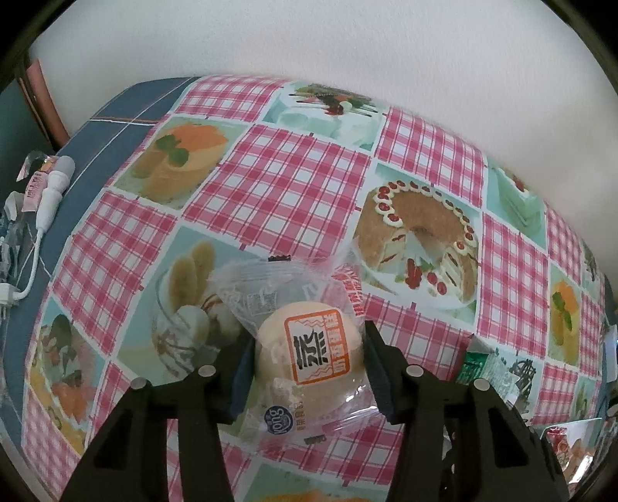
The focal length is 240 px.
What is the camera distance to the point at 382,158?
0.645ft

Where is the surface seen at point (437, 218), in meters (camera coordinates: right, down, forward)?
(0.111, -0.040, 0.179)

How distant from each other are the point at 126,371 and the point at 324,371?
0.140 metres

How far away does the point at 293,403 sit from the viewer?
8.7cm

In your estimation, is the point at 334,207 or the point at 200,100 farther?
the point at 200,100

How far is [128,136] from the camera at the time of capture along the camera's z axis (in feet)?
0.697

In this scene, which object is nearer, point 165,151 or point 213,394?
point 213,394

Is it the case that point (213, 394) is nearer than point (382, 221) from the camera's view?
Yes

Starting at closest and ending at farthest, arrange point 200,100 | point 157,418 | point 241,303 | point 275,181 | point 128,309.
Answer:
point 157,418, point 241,303, point 128,309, point 275,181, point 200,100

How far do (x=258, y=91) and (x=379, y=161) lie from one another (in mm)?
160

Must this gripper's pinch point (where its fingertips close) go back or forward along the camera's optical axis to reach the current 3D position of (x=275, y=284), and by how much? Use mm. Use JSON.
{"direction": "back", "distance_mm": 22}

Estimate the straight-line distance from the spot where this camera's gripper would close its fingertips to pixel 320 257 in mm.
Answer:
50

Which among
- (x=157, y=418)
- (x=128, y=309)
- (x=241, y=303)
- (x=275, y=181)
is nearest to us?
(x=157, y=418)

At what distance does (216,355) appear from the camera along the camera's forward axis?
0.432ft

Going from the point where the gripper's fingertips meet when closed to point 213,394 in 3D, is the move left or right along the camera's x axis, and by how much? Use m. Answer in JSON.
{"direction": "left", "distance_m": 0.032}

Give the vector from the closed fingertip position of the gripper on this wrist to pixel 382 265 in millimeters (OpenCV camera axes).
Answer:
(52, -35, 30)

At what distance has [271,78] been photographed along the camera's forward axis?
0.229 m

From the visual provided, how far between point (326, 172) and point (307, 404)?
17.1 cm

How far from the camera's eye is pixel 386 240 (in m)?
0.168

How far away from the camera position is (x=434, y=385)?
6.5 cm

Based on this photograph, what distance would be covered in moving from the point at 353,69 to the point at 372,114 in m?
0.092

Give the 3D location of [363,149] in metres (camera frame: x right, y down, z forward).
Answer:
(0.052, -0.108, 0.199)

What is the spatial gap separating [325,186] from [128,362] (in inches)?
7.98

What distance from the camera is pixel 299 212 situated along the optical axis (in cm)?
17.3

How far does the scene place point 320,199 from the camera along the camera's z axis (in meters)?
0.179

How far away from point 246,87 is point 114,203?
194mm

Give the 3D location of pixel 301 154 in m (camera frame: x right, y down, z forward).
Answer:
(-0.006, -0.098, 0.194)
